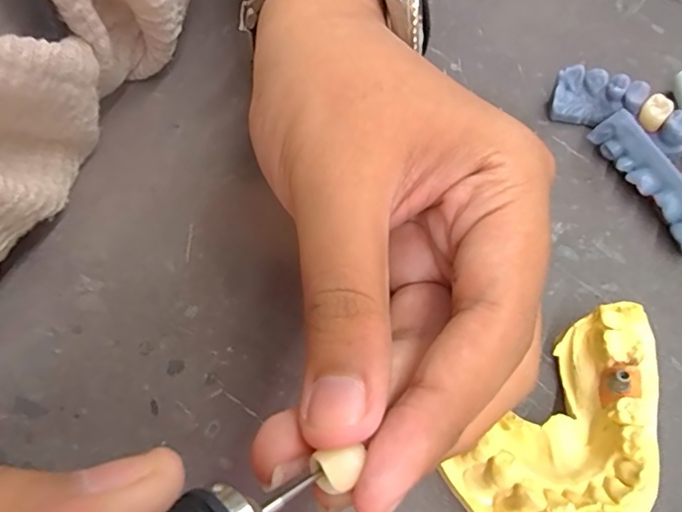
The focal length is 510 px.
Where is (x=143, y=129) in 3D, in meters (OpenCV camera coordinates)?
(-0.077, -0.049, 0.204)

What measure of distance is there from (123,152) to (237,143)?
43mm

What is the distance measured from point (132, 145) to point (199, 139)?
0.98 inches

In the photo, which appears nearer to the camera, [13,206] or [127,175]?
[13,206]

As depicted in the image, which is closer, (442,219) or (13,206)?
(442,219)

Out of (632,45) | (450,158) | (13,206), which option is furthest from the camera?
(632,45)

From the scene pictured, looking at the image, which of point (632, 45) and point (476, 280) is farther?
point (632, 45)

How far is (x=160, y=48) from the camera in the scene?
0.633ft

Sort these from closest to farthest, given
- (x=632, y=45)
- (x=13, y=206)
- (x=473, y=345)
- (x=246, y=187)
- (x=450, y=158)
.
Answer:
(x=473, y=345) → (x=450, y=158) → (x=13, y=206) → (x=246, y=187) → (x=632, y=45)

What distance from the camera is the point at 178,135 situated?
0.202 meters

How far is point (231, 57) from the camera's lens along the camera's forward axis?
22.0cm

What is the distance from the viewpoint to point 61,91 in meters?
0.158

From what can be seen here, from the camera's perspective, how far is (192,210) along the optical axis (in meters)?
0.184

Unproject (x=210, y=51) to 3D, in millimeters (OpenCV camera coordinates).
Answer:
(-55, -87, 223)

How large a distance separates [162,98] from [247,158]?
0.050 m

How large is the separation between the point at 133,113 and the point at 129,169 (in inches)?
1.10

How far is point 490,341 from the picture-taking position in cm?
9.2

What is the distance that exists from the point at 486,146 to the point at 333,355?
0.184 feet

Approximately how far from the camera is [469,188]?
109 millimetres

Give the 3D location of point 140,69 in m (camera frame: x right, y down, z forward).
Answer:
(-0.079, -0.074, 0.207)

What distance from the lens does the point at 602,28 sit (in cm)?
21.5

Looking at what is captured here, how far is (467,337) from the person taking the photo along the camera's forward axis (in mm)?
93

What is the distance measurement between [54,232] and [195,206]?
0.049m
